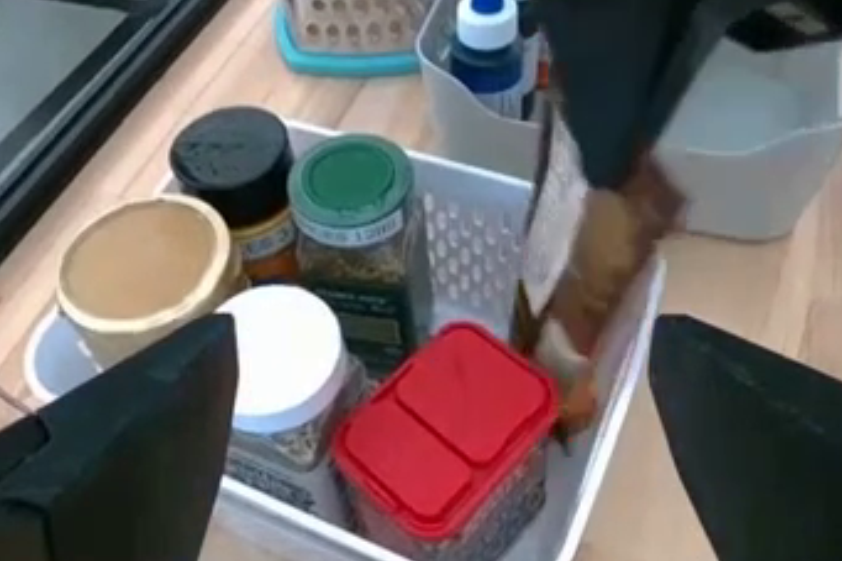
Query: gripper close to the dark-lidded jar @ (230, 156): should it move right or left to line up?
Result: left
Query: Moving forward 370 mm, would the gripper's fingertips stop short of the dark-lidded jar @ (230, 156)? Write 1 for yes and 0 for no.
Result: 0
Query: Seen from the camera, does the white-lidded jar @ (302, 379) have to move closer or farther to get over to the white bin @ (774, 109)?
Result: farther
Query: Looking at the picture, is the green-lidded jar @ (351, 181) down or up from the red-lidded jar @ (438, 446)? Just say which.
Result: up
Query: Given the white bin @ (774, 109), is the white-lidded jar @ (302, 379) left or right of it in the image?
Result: left
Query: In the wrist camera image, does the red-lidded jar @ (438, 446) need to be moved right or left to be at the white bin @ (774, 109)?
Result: right
